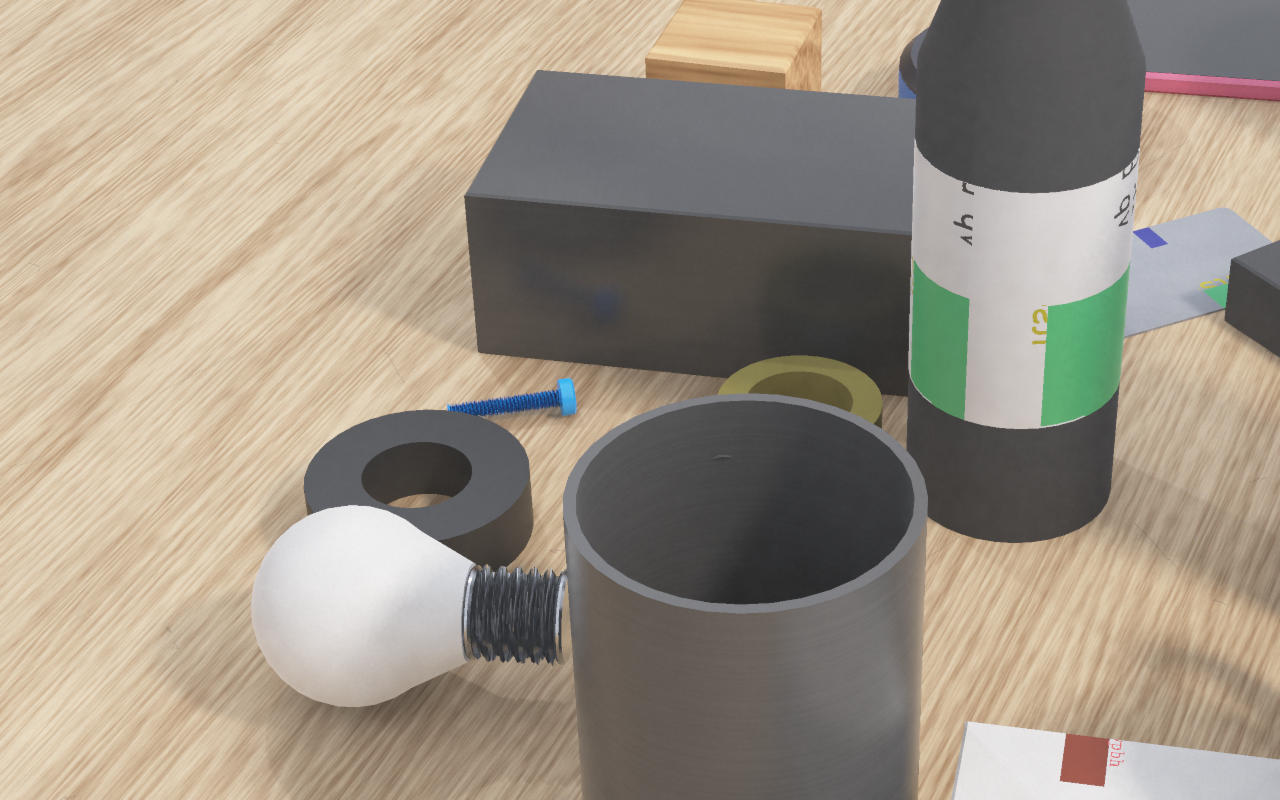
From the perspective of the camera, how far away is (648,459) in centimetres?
61.1

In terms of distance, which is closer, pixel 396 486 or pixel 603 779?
pixel 603 779

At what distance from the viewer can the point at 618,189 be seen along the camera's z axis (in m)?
0.78

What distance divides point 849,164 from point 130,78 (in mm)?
332

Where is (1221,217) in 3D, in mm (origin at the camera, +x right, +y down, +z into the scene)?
(198, -62, 867)

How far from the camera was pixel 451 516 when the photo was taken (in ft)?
2.34

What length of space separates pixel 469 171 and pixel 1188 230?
0.25 m

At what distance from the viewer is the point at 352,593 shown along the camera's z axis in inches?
25.42

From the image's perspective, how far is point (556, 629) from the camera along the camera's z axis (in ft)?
2.14

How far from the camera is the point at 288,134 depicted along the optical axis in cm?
94.2

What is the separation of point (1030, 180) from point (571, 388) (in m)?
0.18

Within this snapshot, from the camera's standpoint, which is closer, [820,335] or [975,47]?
[975,47]

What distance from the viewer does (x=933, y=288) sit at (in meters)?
0.69

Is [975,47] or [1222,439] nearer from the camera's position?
[975,47]

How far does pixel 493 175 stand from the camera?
791 mm

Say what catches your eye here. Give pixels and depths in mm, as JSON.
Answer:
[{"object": "mug", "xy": [747, 668], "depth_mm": 553}]

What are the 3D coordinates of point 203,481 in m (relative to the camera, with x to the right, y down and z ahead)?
(-0.131, 0.025, 0.765)

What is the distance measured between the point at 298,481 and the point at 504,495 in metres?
0.08
